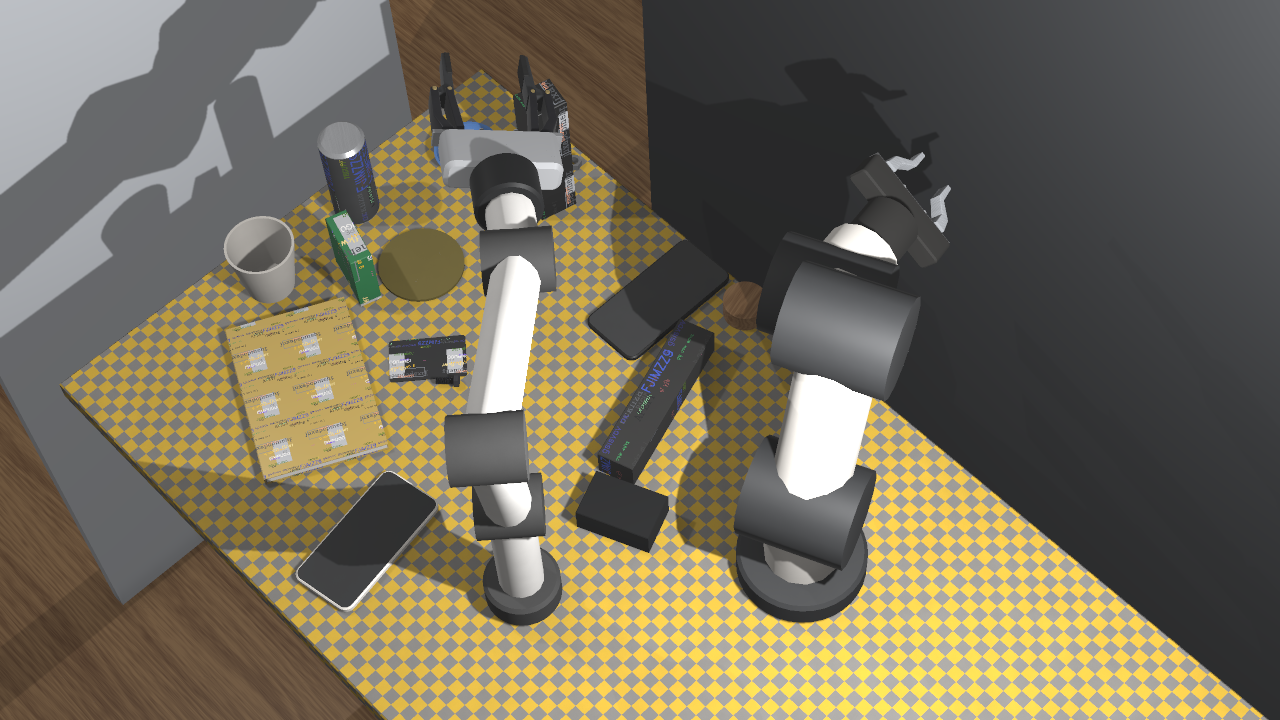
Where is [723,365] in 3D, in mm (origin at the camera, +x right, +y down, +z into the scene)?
(92, 6, 2441)

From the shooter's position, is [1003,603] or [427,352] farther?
[427,352]

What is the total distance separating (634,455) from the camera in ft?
7.683

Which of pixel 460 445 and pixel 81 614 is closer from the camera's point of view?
pixel 460 445

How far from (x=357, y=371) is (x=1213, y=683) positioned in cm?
96.7

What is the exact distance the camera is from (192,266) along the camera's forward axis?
2.843 m

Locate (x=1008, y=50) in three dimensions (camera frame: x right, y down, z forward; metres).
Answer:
(0.386, -0.324, 2.314)

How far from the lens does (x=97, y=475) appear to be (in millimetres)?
2987

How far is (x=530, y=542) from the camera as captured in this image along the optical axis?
217.3 centimetres

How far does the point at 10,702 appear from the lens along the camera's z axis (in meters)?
3.174

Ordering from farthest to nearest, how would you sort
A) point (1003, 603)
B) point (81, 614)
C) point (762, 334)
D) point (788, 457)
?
point (81, 614), point (762, 334), point (1003, 603), point (788, 457)

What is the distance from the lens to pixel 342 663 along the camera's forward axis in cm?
226.7

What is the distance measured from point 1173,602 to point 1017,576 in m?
0.594

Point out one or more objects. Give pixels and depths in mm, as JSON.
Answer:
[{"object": "cylinder", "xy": [741, 305], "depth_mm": 2451}, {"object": "phone", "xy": [658, 300], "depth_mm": 2479}]

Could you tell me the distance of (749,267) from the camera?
3.133 metres

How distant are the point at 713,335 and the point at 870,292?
403 mm

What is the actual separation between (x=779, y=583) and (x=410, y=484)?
0.414 metres

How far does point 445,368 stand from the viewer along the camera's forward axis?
2449 millimetres
